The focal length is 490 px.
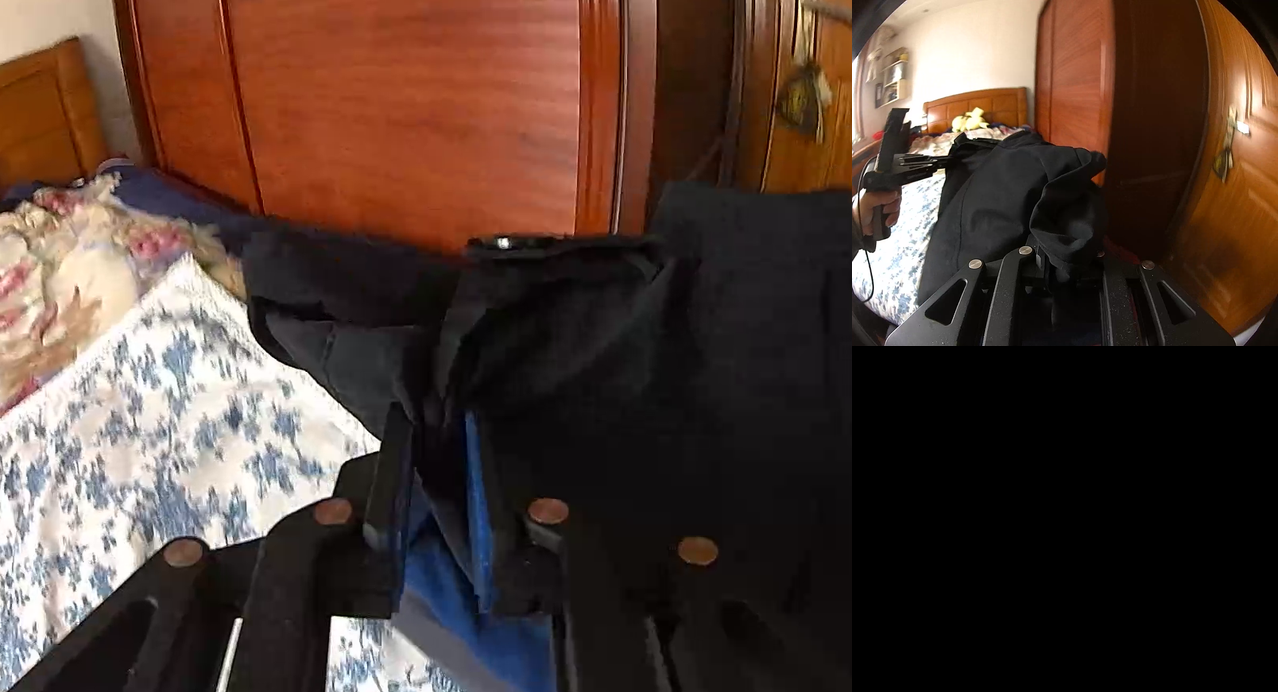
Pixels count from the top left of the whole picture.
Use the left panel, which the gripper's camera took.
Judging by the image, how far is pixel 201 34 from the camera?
2.491ft

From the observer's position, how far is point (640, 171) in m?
0.379

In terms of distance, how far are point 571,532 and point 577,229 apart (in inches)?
17.03

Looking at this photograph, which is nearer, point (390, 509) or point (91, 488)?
point (390, 509)

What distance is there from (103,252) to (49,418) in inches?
13.53

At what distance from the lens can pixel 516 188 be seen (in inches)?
19.39

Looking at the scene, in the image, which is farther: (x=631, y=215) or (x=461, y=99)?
(x=461, y=99)

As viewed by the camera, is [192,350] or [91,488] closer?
[91,488]

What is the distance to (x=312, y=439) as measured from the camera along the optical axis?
0.411 meters

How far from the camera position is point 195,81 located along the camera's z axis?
867 mm

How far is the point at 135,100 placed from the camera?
113.8 cm

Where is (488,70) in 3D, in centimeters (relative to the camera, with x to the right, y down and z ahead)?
(6.2, -27.4, 43.2)

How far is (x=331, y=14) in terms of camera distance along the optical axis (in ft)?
1.699

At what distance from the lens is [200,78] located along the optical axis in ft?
2.775

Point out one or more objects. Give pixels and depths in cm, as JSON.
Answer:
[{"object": "bed", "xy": [69, 462], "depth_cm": 41.4}, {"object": "wooden wardrobe", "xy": [394, 0], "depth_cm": 44.8}]

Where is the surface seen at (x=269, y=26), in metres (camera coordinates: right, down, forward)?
(-0.250, -0.488, 0.610)

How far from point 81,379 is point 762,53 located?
1.158 meters

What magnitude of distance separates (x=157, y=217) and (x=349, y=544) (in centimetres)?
91.9
